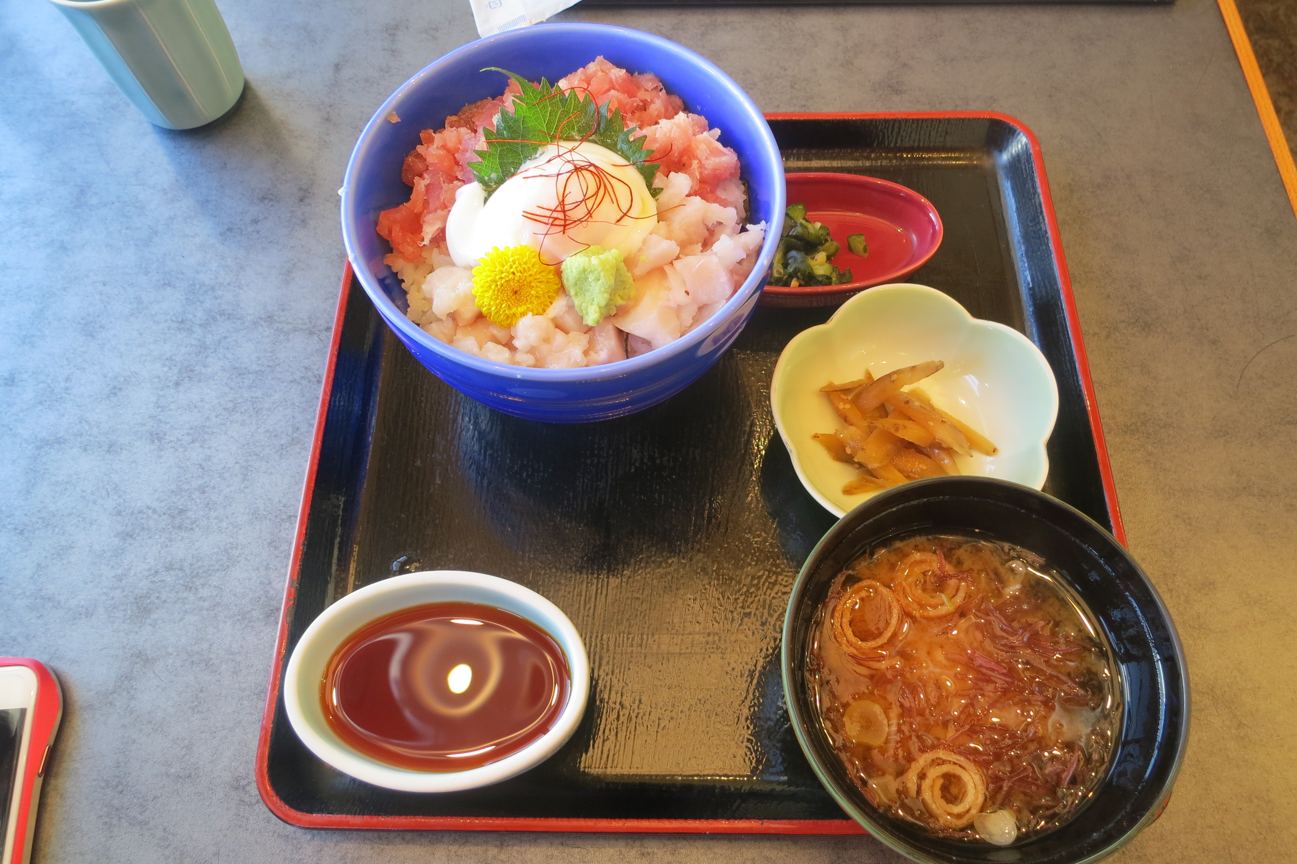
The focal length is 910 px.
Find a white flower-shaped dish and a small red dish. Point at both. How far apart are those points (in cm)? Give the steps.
White flower-shaped dish: pixel (960, 388), depth ≈ 34.0 cm
Small red dish: pixel (869, 217), depth ≈ 37.1 cm
Gap across the image ≈ 7.6 cm
Depth gap = 37.1 − 34.0 = 3.1 cm
Total distance = √(gap across the image² + depth gap²) = √(7.6² + 3.1²) = 8.2 cm
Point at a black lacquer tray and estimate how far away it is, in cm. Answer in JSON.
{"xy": [653, 517], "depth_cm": 31.7}
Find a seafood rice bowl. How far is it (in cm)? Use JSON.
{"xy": [565, 220], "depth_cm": 28.1}
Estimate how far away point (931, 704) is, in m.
0.277
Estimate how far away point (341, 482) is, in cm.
32.6
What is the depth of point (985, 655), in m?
0.282
